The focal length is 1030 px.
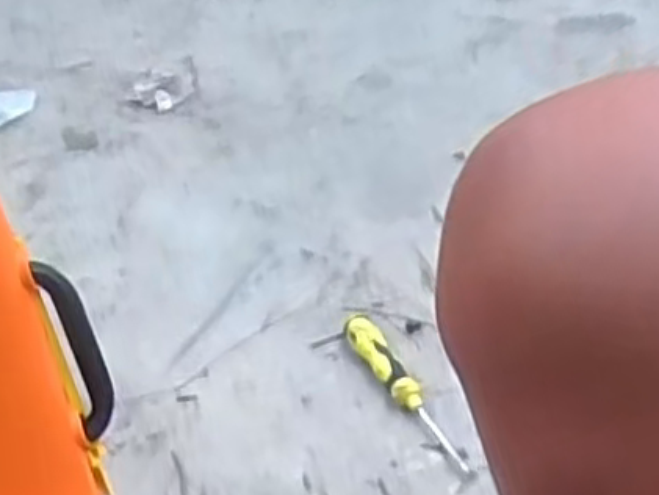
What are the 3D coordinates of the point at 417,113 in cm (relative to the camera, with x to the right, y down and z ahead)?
(10.9, -16.7, 132.6)

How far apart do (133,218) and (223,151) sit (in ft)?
0.526

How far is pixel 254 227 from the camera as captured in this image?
1.135m

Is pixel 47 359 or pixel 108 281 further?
pixel 108 281

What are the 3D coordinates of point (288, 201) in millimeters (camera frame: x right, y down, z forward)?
(-47, -52, 1176)

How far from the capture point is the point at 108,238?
112.7 centimetres

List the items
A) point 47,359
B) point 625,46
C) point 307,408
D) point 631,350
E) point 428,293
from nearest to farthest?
point 631,350 < point 47,359 < point 307,408 < point 428,293 < point 625,46

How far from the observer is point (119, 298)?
1.050 m

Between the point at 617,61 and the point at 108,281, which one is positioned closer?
the point at 108,281

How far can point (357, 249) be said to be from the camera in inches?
43.42

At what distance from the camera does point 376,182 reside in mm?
1230

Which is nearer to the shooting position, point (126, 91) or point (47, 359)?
point (47, 359)

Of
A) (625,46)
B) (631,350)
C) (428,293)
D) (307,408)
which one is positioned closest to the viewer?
(631,350)

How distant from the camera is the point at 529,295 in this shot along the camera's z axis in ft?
1.077

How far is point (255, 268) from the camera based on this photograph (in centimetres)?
108.7

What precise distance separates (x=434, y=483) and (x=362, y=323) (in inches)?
7.21

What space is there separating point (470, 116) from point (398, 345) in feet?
1.480

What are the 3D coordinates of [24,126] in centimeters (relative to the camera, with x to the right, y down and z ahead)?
(-38.9, -15.5, 130.3)

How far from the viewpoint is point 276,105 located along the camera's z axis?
1.325m

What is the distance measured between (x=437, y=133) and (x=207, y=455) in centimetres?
56.0

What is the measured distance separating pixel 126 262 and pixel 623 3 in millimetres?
830

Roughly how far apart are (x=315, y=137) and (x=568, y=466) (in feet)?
3.078

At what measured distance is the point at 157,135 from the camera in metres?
1.287
